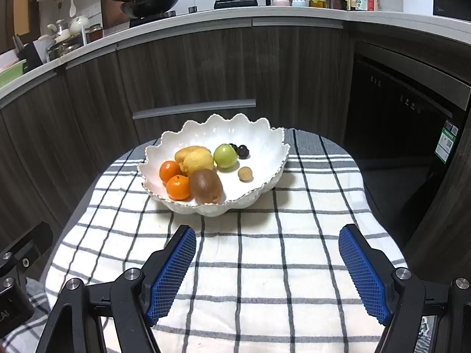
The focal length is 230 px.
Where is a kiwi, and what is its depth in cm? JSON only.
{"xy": [204, 182], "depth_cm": 35.5}
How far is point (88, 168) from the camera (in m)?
1.005
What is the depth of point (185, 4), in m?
1.078
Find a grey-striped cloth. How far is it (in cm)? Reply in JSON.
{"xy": [266, 312], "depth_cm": 23.2}
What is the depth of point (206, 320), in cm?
22.1
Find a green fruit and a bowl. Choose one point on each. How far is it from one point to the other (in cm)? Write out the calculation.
Green fruit: pixel (225, 157), depth: about 43.0 cm
Bowl: pixel (266, 145), depth: about 46.9 cm
Offset in the image plane: about 8.2 cm
Depth offset = 46.9 - 43.0 = 3.9 cm
Total distance = sqrt(offset in the image plane^2 + depth offset^2) = sqrt(8.2^2 + 3.9^2) = 9.1 cm
